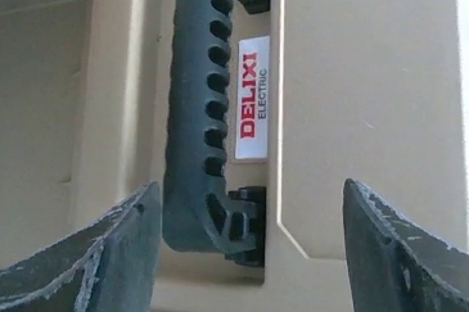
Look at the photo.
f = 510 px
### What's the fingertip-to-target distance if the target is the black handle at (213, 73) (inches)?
2.1 inches

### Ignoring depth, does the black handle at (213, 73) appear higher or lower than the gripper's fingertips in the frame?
higher

